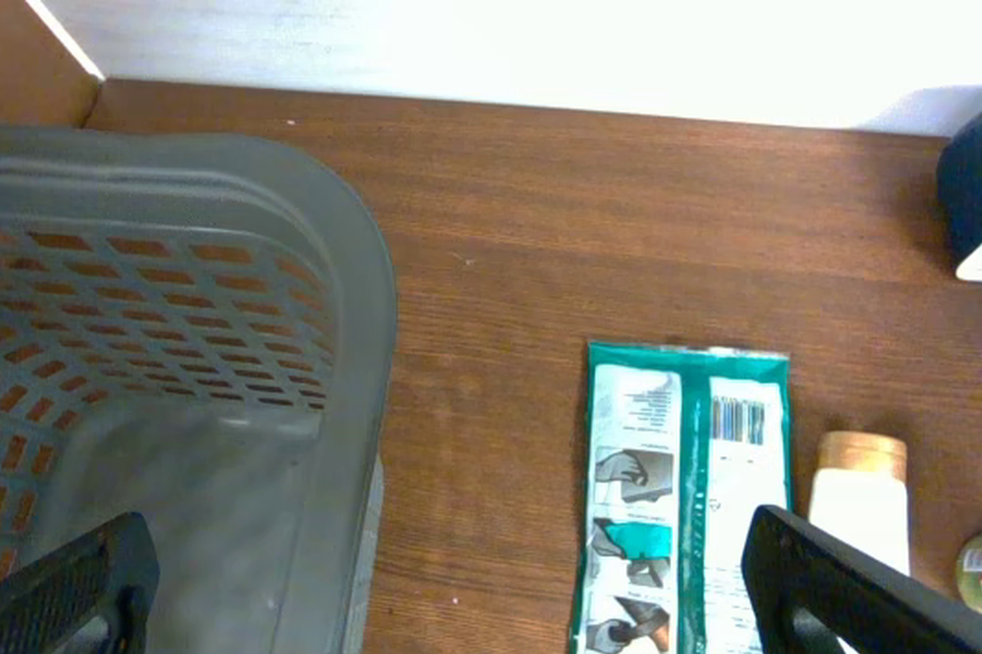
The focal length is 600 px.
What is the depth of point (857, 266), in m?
0.479
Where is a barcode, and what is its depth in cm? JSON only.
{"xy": [739, 415], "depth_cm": 41.7}
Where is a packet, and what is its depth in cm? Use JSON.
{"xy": [686, 408], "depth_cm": 42.3}
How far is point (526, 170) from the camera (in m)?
0.533
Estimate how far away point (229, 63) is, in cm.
56.9
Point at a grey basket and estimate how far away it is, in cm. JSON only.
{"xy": [89, 328], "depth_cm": 33.4}
